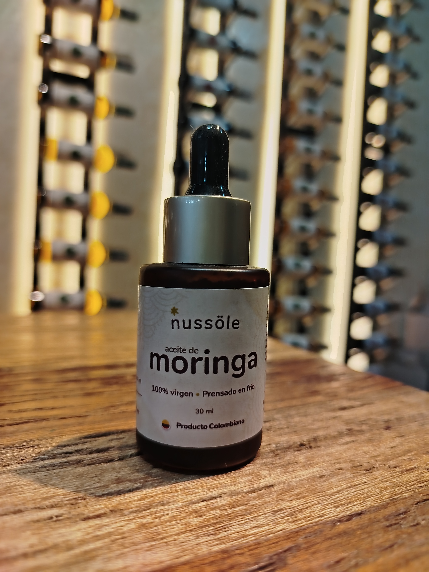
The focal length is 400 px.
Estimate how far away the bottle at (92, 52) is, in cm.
130.3
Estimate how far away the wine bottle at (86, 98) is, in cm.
130.9
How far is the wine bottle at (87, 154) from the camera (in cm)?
132.0
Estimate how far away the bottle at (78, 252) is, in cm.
132.9
